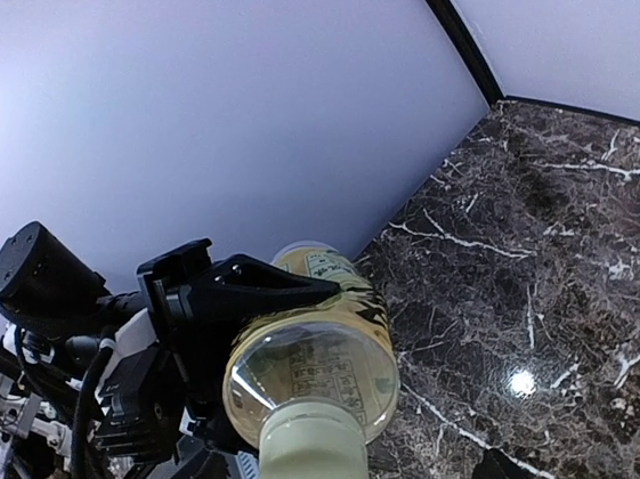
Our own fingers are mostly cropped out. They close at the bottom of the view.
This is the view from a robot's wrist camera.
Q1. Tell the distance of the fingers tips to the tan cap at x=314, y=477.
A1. 1.1 centimeters

